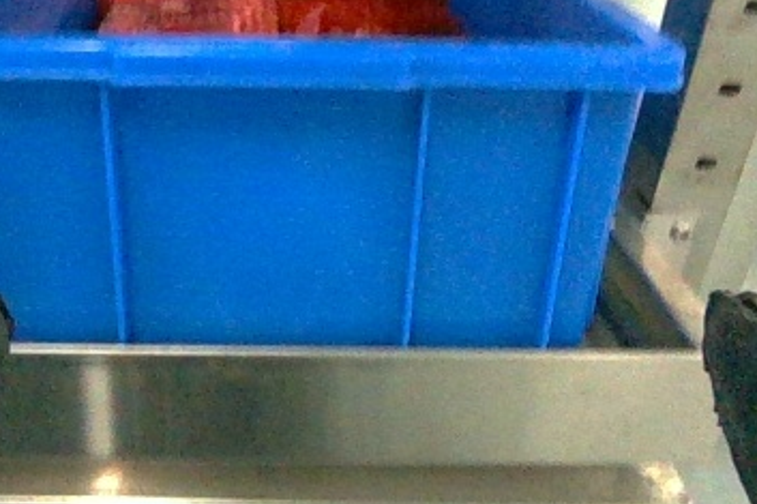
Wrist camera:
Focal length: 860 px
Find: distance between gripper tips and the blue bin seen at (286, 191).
283 mm, roughly.
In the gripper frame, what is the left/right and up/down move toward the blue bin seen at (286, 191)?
It's 8 mm left and 143 mm down.
